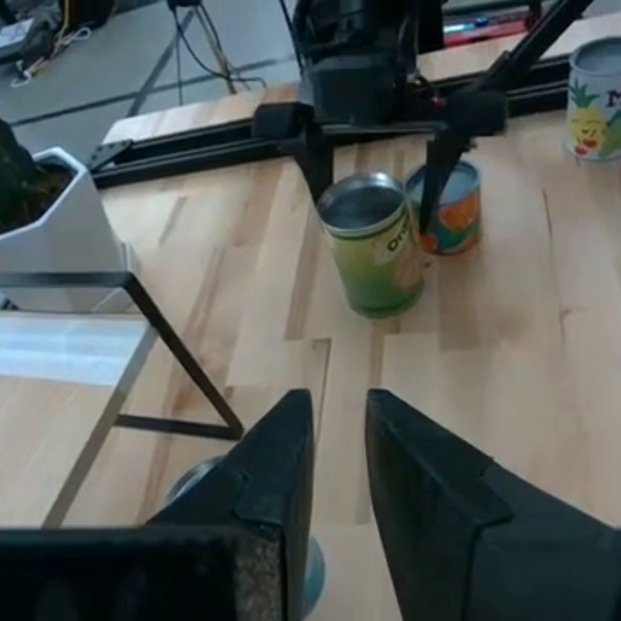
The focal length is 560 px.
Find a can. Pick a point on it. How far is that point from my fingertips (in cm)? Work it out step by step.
Where the fingertips would meet: pixel (339, 413), depth: about 11.0 cm
Can: pixel (361, 206), depth: about 41.6 cm
Ahead = object depth - fingertip depth = 41.6 - 11.0 = 30.6 cm
Right of the fingertips: about 4.5 cm
Down from the fingertips: about -10.1 cm
Straight-line distance = sqrt(ahead^2 + right^2 + down^2) = sqrt(30.6^2 + 4.5^2 + (-10.1)^2) = 32.5 cm
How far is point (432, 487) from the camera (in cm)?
6.8
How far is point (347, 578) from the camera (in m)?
0.341
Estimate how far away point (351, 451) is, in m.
0.395
